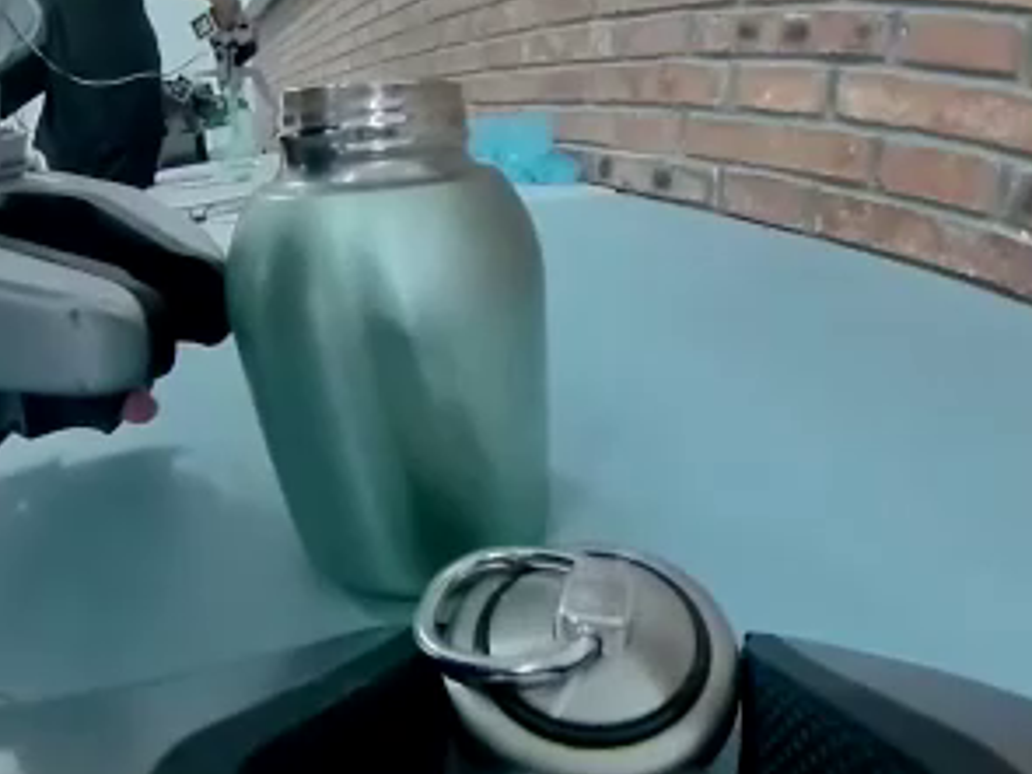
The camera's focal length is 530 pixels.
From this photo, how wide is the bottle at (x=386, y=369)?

About 2.5 inches, judging by the image.

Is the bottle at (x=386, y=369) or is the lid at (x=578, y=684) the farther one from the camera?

I'd go with the bottle.

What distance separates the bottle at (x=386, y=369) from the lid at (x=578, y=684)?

Just about 2.5 inches.

